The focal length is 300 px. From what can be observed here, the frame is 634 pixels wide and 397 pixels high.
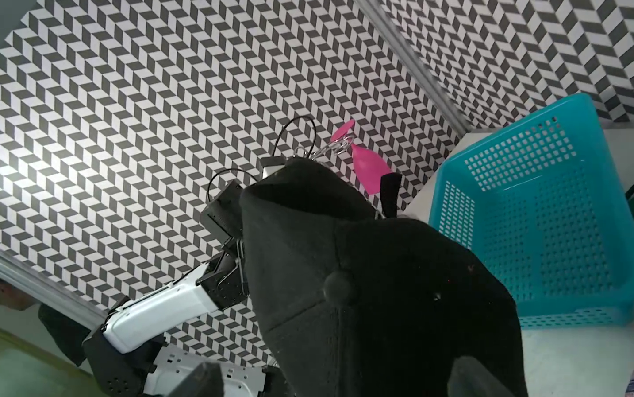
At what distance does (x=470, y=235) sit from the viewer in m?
0.590

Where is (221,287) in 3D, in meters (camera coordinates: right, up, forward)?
(-0.129, -0.113, 0.400)

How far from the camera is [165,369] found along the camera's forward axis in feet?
0.292

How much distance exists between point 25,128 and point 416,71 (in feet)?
3.022

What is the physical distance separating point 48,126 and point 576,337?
3.200 ft

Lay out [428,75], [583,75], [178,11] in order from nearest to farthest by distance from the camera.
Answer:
1. [583,75]
2. [178,11]
3. [428,75]

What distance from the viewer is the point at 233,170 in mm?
738

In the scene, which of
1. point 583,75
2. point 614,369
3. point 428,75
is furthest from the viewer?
point 428,75

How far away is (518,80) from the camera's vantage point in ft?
1.970

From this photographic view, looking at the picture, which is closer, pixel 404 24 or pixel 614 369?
pixel 614 369

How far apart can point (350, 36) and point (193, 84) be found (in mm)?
397

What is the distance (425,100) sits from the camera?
822mm

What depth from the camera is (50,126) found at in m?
0.625

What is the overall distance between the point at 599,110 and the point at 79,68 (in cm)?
100.6

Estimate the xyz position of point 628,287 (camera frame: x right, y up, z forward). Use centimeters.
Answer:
(30.0, -8.0, 29.0)

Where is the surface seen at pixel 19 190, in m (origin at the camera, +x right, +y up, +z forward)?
(-0.650, 0.016, 0.634)

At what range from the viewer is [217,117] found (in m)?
0.704

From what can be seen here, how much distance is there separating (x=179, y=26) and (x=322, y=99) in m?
0.359

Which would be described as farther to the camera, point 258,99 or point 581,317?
point 258,99

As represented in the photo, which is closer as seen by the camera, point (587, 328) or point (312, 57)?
point (587, 328)

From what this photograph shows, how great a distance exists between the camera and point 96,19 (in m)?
0.610

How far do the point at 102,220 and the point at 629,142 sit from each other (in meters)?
1.030

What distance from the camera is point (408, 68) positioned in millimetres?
792
